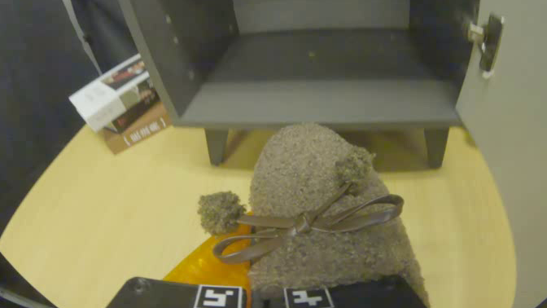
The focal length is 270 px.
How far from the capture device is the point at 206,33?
1.202 feet

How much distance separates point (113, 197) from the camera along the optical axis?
40.6 cm

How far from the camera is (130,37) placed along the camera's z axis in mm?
718

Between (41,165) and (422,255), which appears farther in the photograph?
(41,165)

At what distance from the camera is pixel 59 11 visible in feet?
1.85

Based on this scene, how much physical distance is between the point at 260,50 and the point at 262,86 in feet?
0.43

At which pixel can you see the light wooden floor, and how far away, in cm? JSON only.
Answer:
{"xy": [115, 222], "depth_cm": 36.6}

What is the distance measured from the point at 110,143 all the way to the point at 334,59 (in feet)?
1.51

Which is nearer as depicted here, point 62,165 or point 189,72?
point 189,72

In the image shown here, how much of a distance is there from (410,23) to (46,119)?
1144mm

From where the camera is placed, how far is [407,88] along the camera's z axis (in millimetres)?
310

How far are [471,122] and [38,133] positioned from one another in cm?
115.7

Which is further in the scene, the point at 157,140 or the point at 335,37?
the point at 157,140

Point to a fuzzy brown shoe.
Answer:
(322, 207)

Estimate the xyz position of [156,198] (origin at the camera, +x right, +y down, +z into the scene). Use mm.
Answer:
(-187, 88, 399)

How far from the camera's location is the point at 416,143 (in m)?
0.41

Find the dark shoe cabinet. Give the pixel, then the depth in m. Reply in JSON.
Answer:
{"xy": [304, 18], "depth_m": 0.454}

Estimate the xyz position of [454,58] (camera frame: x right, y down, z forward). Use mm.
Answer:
(245, -135, 274)

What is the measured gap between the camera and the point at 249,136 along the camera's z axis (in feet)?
1.58

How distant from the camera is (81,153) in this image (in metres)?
0.50
